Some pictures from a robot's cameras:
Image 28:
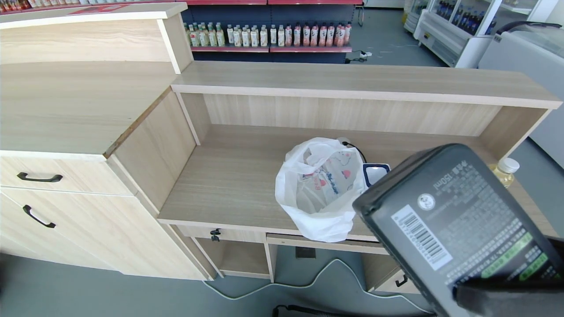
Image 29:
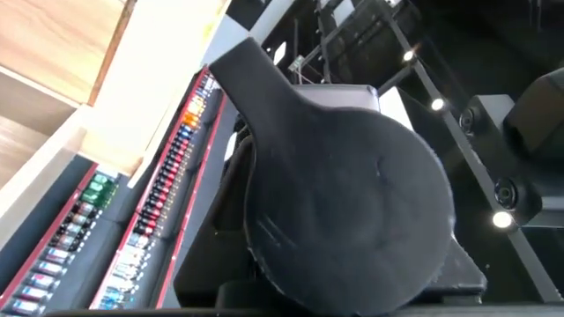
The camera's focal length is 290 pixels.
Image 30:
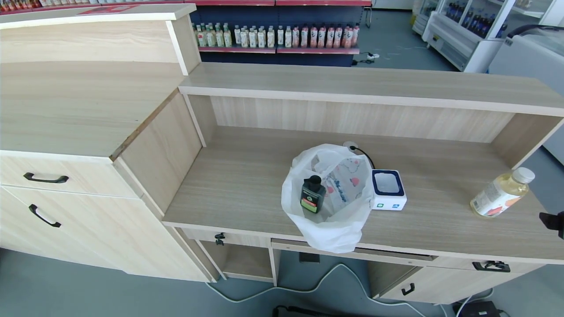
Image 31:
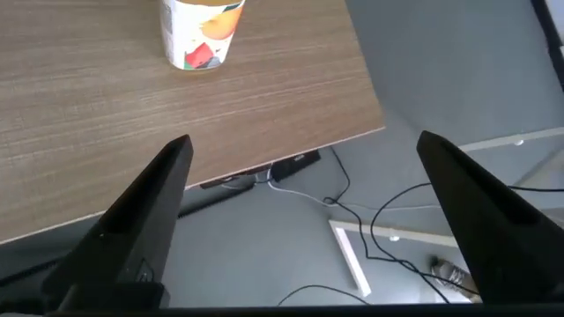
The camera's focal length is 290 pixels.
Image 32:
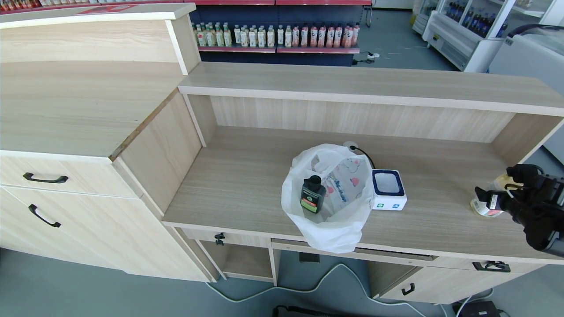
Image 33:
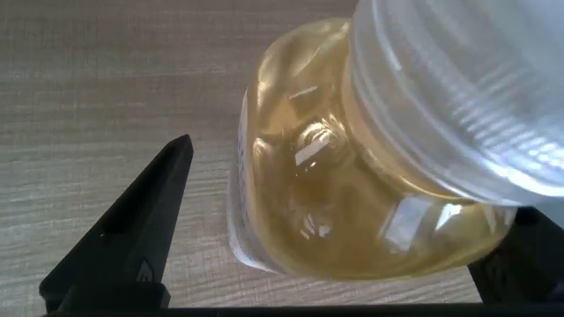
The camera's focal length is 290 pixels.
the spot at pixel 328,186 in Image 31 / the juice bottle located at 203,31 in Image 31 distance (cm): 104
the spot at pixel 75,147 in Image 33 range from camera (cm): 18
